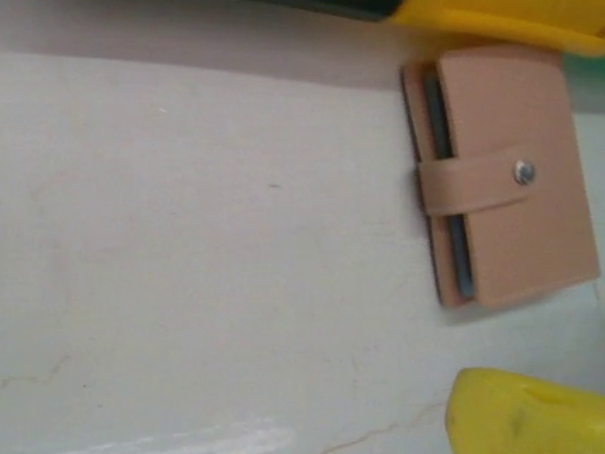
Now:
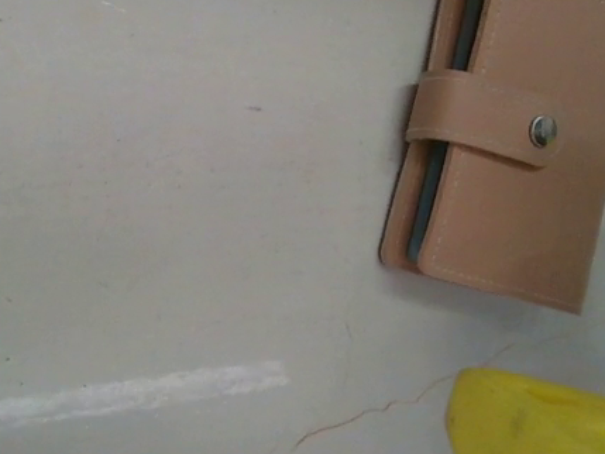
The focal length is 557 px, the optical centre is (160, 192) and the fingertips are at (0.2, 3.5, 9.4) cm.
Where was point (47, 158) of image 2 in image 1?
[120, 228]
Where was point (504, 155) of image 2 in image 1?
[503, 202]
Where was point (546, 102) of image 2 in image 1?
[516, 151]
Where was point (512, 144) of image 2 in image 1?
[506, 192]
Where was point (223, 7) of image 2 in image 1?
[247, 110]
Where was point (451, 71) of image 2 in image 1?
[444, 161]
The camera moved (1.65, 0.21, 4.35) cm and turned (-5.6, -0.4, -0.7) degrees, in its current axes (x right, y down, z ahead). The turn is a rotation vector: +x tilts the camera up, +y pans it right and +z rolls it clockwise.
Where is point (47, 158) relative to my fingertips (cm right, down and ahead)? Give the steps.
Match in image 1: (120, 228)
Lens distortion: small
With the camera's turn undone = (120, 228) rotated by (5.6, 0.4, 0.7) degrees = (124, 173)
Disparity in x = 124 - 47 = 77 px
Pixels from centre = 124 - 160 = -36 px
Depth = (focal length * move right - pixels from centre * move ahead) / disparity = (557 * 1.65 - (-36) * 4.35) / 77 = (919.05 - (-156.6)) / 77 = 1075.65 / 77 = 14.0 cm
Right of the camera = (x - centre x) * depth / focal length = (47 - 160) * 14.0 / 557 = -2.8 cm
Down from the camera = (y - centre y) * depth / focal length = (158 - 192) * 14.0 / 557 = -0.9 cm
Offset = (right, down, depth) - fingertips = (-2.8, -0.9, 14.0) - (0.2, 3.5, 9.4) = (-3.0, -4.4, 4.6) cm
Would closing now pinch that exact spot? no
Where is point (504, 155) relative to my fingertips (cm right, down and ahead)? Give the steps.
Match in image 1: (503, 202)
Lens distortion: small
With the camera's turn undone = (503, 202) rotated by (5.6, 0.4, 0.7) degrees = (509, 152)
Disparity in x = 509 - 504 = 5 px, too small to triangulate
Estimated depth ≈ 16.9 cm
Right of the camera ≈ 10.6 cm
Down from the camera ≈ -1.1 cm
Offset = (right, down, depth) - fingertips = (10.6, -1.1, 16.9) - (0.2, 3.5, 9.4) = (10.4, -4.6, 7.5) cm
Would closing now pinch that exact spot? no
